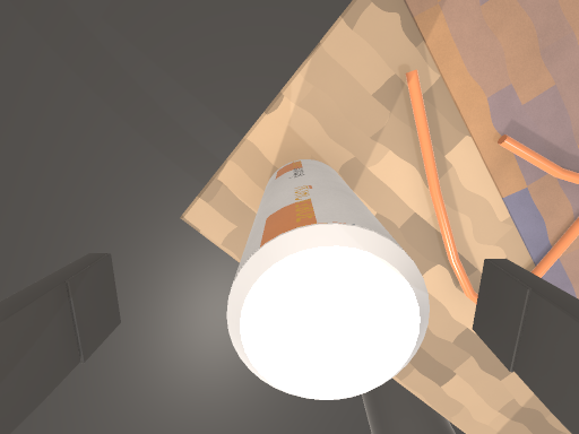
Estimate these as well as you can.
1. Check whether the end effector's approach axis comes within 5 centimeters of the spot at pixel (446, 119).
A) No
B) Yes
A
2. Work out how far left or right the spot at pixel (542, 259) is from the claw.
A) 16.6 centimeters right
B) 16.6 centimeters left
A
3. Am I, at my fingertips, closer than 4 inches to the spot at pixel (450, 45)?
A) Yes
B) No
B
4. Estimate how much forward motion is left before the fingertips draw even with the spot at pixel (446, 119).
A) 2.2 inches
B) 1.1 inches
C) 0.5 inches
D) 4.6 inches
D
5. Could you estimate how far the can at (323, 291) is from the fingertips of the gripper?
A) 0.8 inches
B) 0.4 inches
A
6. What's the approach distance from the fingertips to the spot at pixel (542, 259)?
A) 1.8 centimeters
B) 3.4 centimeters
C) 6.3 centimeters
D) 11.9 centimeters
D
